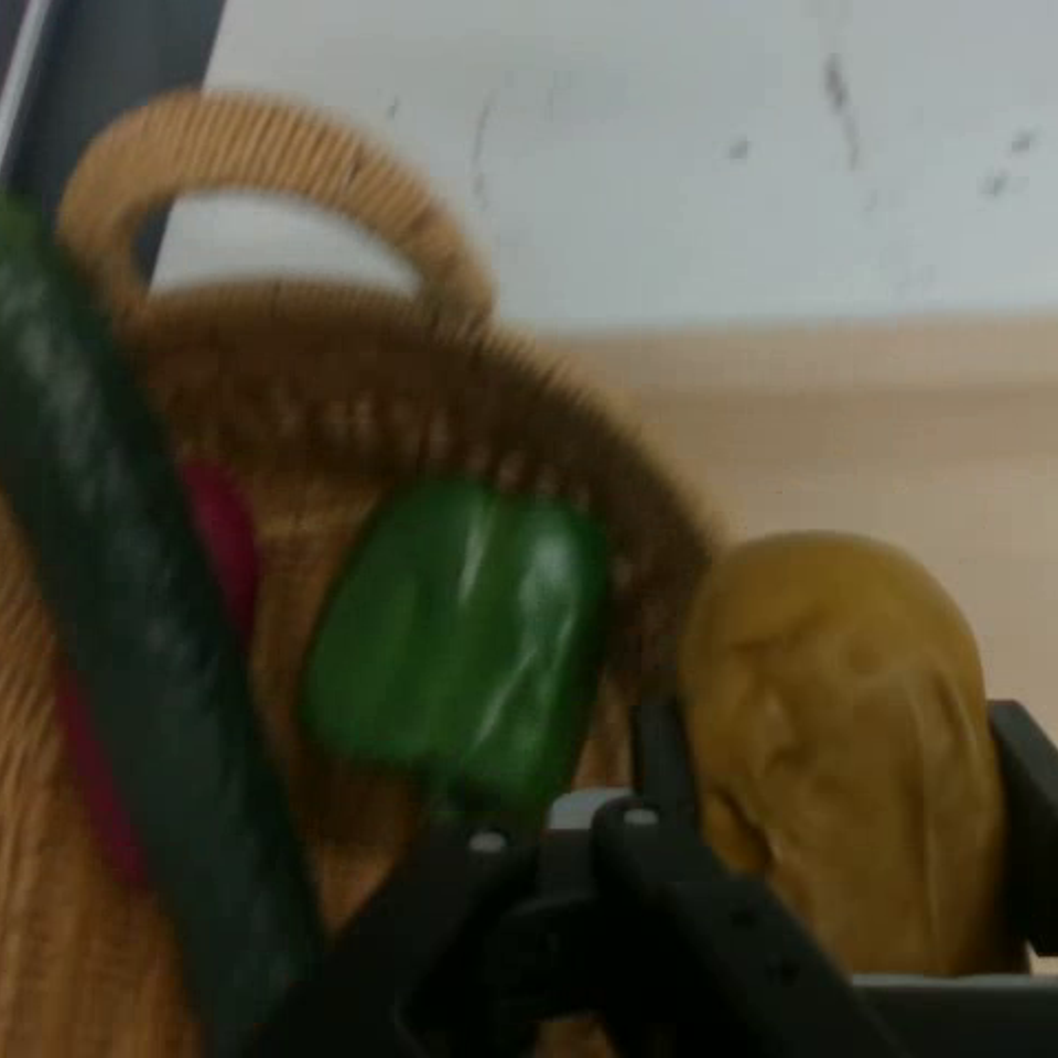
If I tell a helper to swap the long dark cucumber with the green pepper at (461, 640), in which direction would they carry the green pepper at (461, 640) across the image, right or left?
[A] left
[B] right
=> [A]
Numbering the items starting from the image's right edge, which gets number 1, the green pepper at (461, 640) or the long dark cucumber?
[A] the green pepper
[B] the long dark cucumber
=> [A]
